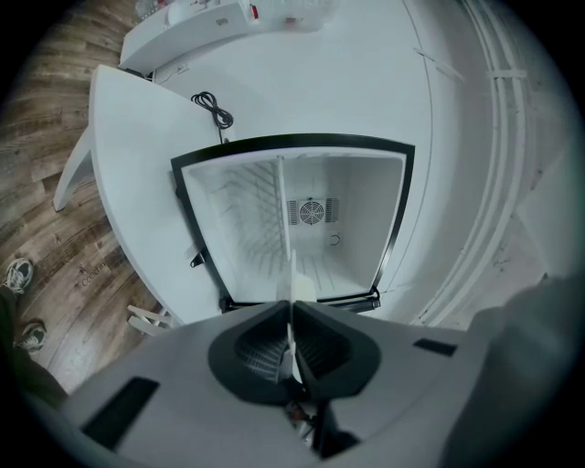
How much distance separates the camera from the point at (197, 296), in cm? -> 27.7
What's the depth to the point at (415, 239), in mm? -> 1127
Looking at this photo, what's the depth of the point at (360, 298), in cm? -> 36.5
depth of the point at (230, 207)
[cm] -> 38.8
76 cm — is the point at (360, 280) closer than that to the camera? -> Yes
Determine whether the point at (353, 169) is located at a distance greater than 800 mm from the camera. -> No
